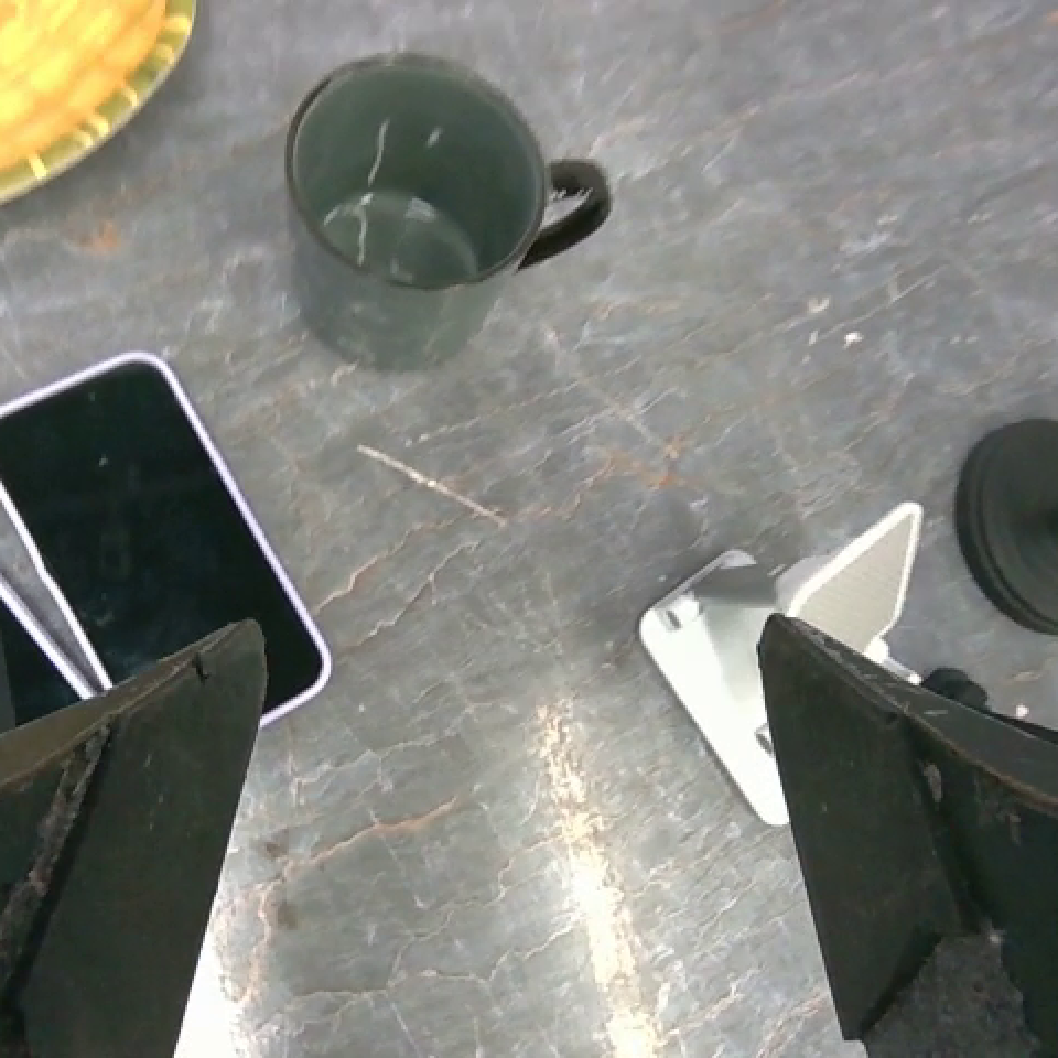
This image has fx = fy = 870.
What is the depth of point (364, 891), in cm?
32.9
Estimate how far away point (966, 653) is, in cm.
41.9
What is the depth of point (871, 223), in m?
0.454
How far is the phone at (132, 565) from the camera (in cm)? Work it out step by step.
Physical size ≈ 7.5 cm
Opposite edges: (60, 605), (245, 503)
Apparent size = √((245 - 60)² + (605 - 503)²) = 211 px
Distance from the camera = focal length · physical size / apparent size = 870 · 7.5 / 211 = 30.9 cm
